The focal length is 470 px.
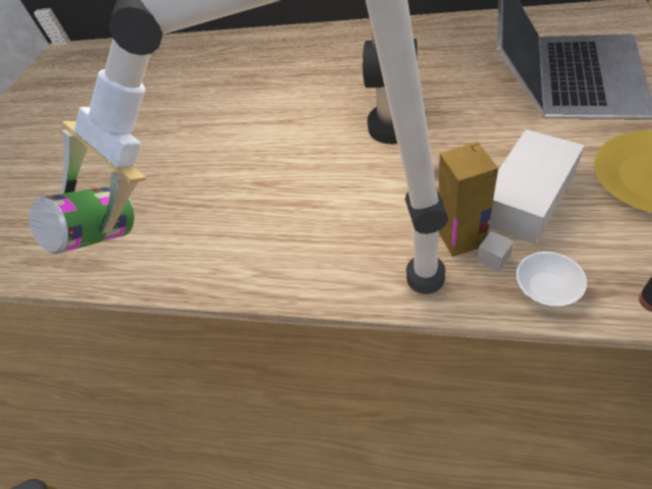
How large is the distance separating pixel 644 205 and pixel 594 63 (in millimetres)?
464

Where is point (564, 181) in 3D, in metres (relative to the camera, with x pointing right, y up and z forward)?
(0.437, 0.115, 0.865)

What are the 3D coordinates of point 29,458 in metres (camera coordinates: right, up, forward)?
(-1.056, -0.763, 1.679)

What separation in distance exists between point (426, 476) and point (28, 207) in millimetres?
1346

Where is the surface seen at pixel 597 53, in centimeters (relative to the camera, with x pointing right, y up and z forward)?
(67.2, 47.3, 117.0)

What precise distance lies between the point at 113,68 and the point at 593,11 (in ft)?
4.354

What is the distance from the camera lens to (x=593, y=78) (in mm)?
1113

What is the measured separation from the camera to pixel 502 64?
1.224 metres

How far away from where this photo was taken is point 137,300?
94.3 centimetres

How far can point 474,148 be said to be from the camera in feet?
2.516

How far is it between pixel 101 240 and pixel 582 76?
110.5 cm

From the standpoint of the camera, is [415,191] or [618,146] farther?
[618,146]

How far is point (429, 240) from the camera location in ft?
2.442

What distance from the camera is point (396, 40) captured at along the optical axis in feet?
1.575

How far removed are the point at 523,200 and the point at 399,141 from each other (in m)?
0.361

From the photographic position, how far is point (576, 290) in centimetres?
78.4

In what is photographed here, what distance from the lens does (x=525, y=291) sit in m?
0.781

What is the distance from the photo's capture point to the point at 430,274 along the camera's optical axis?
2.685ft

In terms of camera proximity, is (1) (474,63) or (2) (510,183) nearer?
(2) (510,183)

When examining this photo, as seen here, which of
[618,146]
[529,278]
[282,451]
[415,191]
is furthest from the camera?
[282,451]

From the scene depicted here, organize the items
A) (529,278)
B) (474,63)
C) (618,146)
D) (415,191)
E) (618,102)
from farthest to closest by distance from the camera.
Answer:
(474,63)
(618,102)
(618,146)
(529,278)
(415,191)

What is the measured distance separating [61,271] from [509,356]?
138.8 cm

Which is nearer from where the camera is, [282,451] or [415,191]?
[415,191]
